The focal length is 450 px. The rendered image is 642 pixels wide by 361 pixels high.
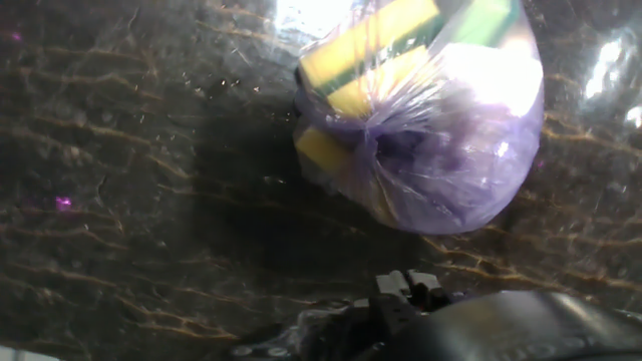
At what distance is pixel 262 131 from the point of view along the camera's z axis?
401 millimetres

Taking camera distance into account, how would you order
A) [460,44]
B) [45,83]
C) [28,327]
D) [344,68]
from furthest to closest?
[28,327] > [45,83] > [344,68] > [460,44]

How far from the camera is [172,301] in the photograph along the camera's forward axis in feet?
1.457

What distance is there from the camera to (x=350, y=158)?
0.306 meters

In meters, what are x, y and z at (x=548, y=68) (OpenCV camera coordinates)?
(0.193, -0.101, 0.400)

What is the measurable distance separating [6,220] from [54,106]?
0.118 meters

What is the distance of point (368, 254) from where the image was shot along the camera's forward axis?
1.451ft

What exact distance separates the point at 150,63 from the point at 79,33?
5.9 centimetres

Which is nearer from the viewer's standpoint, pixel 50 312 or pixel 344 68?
pixel 344 68

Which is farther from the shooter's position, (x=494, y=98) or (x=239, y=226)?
(x=239, y=226)

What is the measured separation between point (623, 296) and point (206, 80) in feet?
1.523

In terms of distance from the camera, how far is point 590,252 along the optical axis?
1.488 ft

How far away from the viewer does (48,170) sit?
40.0 cm

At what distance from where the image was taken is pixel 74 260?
0.426 meters

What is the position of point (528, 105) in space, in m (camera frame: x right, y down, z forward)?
(0.128, -0.050, 0.291)

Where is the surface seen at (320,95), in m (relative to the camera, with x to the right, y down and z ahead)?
(-0.005, -0.060, 0.310)

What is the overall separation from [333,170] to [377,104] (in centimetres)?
5.8

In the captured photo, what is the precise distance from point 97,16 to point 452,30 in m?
0.277

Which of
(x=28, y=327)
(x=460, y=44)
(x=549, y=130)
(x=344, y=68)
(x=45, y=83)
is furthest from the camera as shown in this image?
(x=28, y=327)

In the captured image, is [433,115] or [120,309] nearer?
[433,115]

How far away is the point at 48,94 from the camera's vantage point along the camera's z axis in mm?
381

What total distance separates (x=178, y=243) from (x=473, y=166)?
278 millimetres

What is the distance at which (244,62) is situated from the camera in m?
0.384
